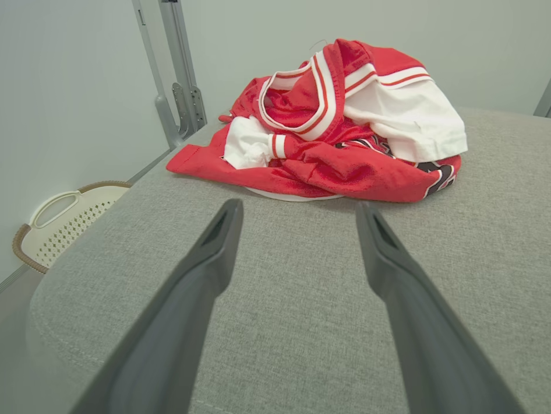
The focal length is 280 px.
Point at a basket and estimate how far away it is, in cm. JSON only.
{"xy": [66, 218], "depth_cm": 58.0}
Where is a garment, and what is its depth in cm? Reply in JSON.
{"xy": [343, 128], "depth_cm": 26.4}
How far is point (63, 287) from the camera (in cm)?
21.5
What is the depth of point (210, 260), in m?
0.078
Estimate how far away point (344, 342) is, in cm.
17.4
